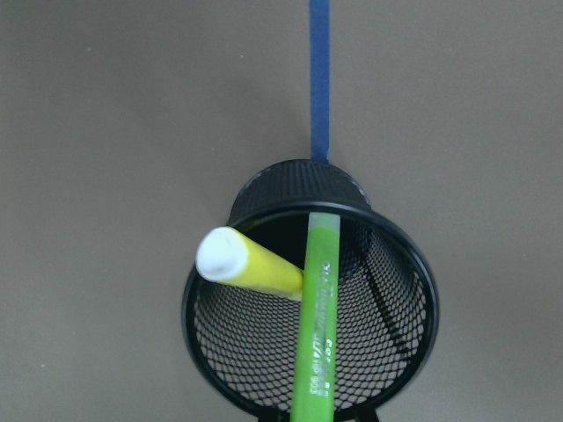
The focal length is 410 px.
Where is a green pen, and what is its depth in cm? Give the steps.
Location: (313, 381)
Edge pixels: (300, 316), (335, 319)
Size in the image = sqrt((335 - 300)^2 + (319 - 316)^2) = 35 px
Actual size ≈ 1.2 cm
Depth = focal length * actual size / size in the image = 410 * 1.2 / 35 = 14.1 cm
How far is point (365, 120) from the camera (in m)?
0.215
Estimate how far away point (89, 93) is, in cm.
21.2
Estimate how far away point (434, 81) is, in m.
0.209
